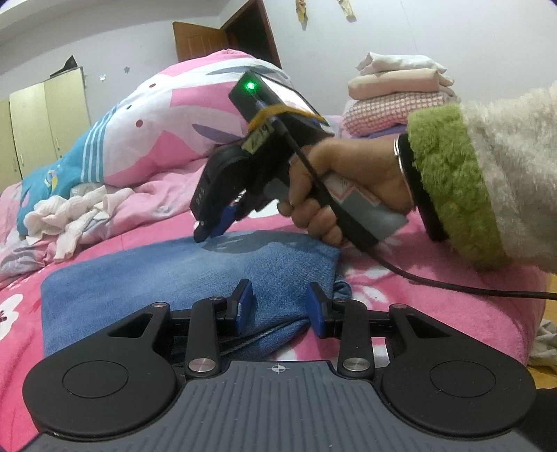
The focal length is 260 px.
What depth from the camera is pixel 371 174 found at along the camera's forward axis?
0.591ft

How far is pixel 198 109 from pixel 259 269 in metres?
0.608

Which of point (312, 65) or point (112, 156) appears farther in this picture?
point (312, 65)

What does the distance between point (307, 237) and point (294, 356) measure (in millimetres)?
109

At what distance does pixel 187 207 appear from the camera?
20.87 inches

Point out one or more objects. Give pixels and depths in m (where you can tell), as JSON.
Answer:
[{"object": "black cable", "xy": [452, 286]}, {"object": "pink quilt", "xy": [156, 115], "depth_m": 0.598}, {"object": "folded blue garment", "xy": [156, 278], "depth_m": 0.178}, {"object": "fluffy green-cuffed sleeve", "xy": [487, 174], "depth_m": 0.116}]

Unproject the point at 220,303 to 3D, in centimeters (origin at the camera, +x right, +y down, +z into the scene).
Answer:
(-2.5, 3.1, 10.3)

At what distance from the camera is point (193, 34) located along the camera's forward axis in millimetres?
1983

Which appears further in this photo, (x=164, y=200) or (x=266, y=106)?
(x=164, y=200)

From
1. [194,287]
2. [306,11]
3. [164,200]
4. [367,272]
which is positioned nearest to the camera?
[194,287]

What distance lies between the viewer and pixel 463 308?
0.419 ft

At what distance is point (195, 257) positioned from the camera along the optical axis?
21.6cm

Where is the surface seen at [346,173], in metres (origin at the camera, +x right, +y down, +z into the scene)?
(0.049, -0.041, 0.187)

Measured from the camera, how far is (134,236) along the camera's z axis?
0.464m

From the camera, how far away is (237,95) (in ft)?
0.657

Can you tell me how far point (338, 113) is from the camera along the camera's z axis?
70.26 inches

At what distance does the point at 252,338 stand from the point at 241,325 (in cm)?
3.1

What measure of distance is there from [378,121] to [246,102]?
18.28 inches
